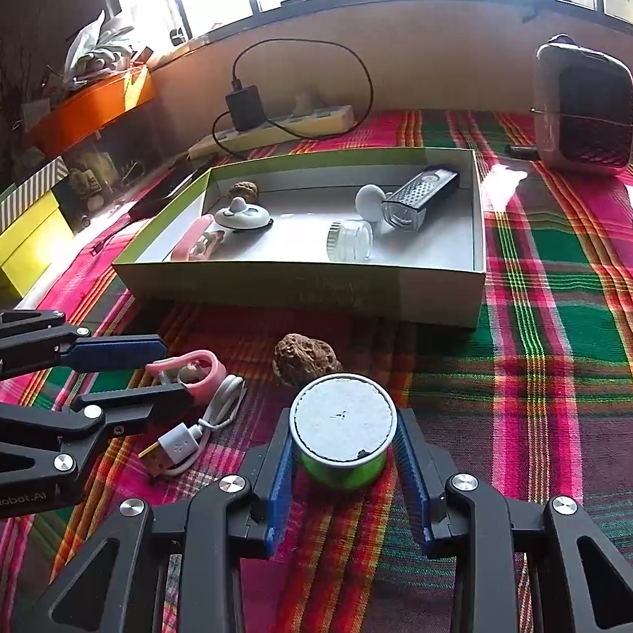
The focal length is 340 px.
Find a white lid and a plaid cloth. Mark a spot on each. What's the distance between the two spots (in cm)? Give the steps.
White lid: at (341, 420), depth ≈ 10.2 cm
Plaid cloth: at (616, 375), depth ≈ 12.3 cm
Offset in the image plane ≈ 13.1 cm
Depth offset = 12.3 − 10.2 = 2.1 cm
Distance = √(offset in the image plane² + depth offset²) = √(13.1² + 2.1²) = 13.3 cm
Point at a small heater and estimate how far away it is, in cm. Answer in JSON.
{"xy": [583, 94], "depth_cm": 18.7}
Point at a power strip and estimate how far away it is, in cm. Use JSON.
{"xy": [325, 122], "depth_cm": 38.6}
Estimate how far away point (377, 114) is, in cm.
45.0
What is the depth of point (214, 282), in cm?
18.2
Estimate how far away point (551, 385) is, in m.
0.129
